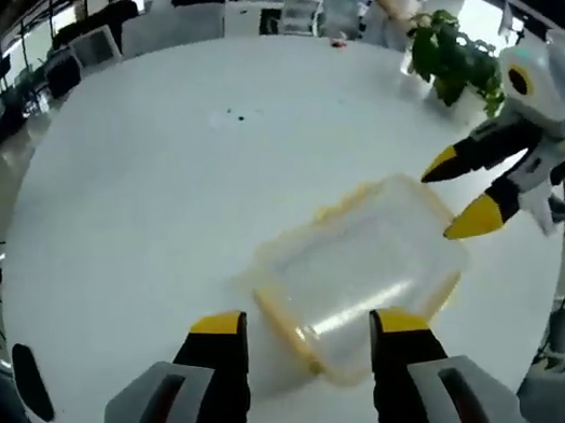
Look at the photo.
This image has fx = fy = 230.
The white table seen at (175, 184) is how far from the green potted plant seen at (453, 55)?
628 millimeters.
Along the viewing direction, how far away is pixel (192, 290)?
190 millimeters.
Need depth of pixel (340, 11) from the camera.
1602 millimeters.
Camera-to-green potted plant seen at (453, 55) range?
330 millimeters.
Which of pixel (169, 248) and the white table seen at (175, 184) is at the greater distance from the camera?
The white table seen at (175, 184).
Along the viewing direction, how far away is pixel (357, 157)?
311 millimeters.
